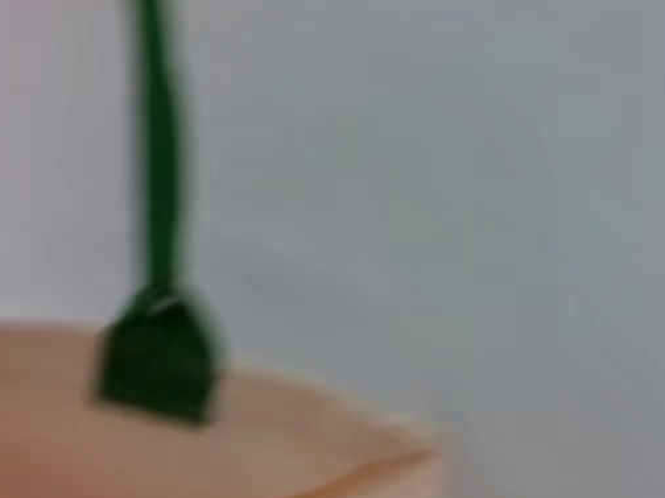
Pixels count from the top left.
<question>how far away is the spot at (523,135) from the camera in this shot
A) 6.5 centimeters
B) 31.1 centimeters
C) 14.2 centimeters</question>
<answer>B) 31.1 centimeters</answer>
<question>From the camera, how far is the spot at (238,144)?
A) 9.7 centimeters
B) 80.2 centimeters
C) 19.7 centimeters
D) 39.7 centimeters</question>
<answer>D) 39.7 centimeters</answer>
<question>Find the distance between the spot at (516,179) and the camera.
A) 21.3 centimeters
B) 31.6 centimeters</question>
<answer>B) 31.6 centimeters</answer>
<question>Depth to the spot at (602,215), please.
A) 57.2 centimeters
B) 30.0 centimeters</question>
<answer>B) 30.0 centimeters</answer>
